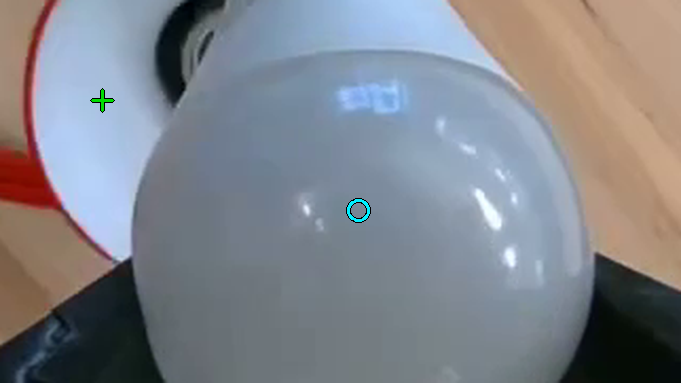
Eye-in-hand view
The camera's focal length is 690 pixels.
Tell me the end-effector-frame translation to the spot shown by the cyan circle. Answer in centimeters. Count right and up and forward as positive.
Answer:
[-0.4, 2.6, -3.7]
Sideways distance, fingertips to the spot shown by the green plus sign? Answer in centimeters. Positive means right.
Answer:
-6.4
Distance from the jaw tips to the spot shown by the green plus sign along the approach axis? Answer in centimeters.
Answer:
8.6
